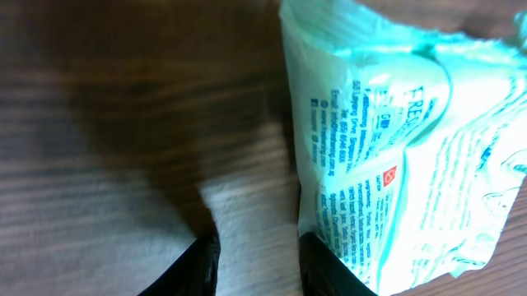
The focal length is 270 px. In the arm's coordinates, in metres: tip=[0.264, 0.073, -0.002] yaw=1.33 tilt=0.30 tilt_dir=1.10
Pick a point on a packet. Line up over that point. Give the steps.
Packet: pixel (408, 93)
Spot straight below the gripper: (255, 232)
Error right in the picture ≈ 0.041 m
Error up in the picture ≈ 0.053 m
Picture right, in the arm's axes = (cos(yaw), sin(yaw)) = (cos(1.33), sin(1.33)) = (0.238, 0.971)
Picture up, in the arm's axes = (-sin(yaw), cos(yaw)) = (-0.971, 0.238)
Move = error right · picture right + error up · picture up = 0.041 · (0.238, 0.971) + 0.053 · (-0.971, 0.238) = (-0.042, 0.052) m
Target = tip + move = (0.264, 0.073) + (-0.042, 0.052) = (0.222, 0.125) m
Length of the move = √((-0.042)² + 0.052²) = 0.067 m
Lined up before the move (within 0.02 m)? 0.067 ≥ 0.02, so no
